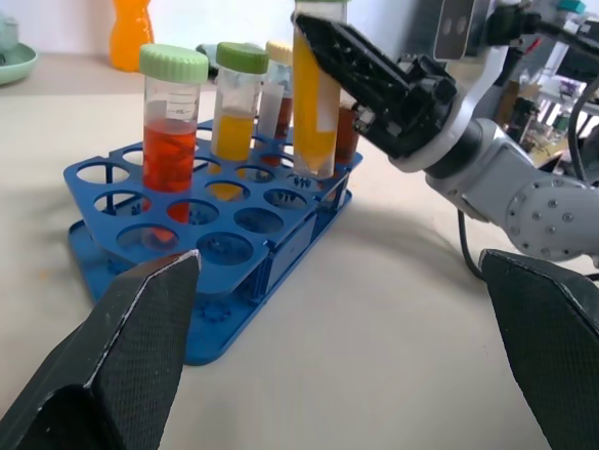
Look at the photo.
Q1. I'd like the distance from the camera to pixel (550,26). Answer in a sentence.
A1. The estimated depth of pixel (550,26) from the camera is 20.0 cm.

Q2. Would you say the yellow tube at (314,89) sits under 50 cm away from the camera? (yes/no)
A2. Yes.

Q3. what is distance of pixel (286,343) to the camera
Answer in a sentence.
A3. The estimated depth of pixel (286,343) from the camera is 20.7 cm.

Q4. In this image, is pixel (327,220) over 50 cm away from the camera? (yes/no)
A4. No.

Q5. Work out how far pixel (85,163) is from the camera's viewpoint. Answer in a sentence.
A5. Seen from the camera, pixel (85,163) lies at a depth of 23.3 cm.

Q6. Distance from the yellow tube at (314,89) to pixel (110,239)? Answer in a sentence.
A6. A straight line from pixel (110,239) to the yellow tube at (314,89) would be 13.6 cm long.

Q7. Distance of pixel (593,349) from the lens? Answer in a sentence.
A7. Pixel (593,349) is at a depth of 6.2 cm.

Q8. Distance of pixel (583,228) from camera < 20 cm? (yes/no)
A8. No.

